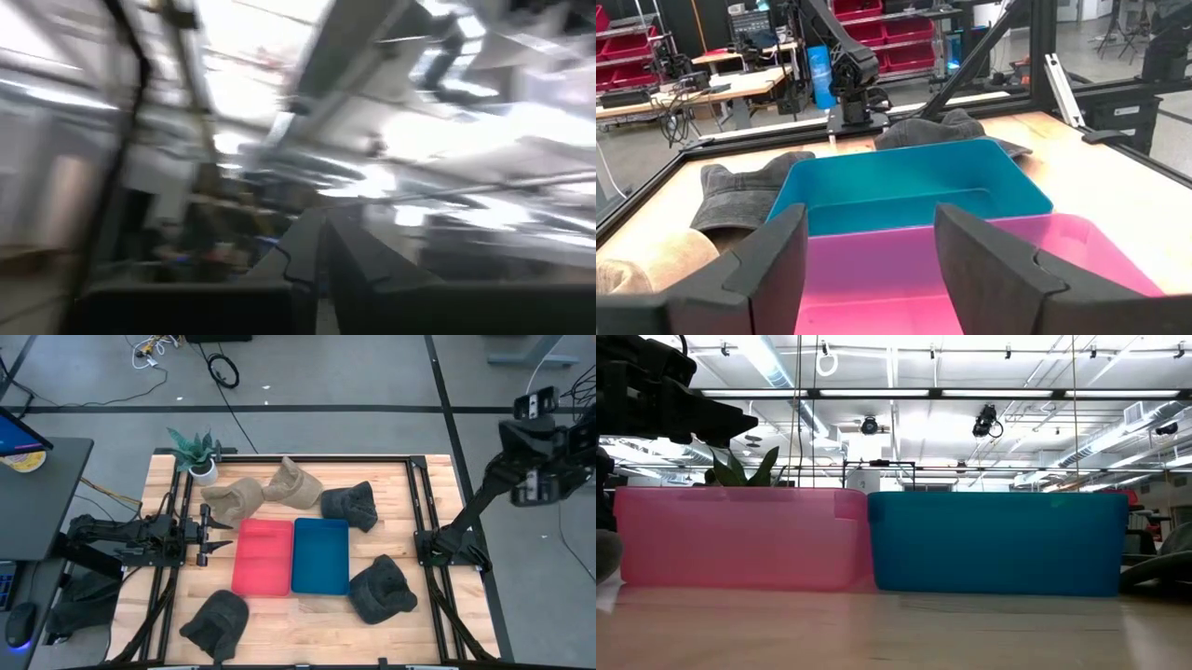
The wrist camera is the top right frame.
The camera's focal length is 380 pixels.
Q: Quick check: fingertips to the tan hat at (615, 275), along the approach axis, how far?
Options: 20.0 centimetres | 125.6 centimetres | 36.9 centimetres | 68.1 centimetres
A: 20.0 centimetres
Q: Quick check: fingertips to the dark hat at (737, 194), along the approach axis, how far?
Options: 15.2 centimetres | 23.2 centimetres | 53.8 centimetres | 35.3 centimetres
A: 35.3 centimetres
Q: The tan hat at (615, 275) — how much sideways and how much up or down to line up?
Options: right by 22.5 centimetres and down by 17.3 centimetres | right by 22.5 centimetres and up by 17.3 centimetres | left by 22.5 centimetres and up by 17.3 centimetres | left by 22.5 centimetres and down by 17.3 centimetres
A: left by 22.5 centimetres and down by 17.3 centimetres
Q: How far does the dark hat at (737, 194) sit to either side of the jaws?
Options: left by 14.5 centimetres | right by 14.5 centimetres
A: left by 14.5 centimetres
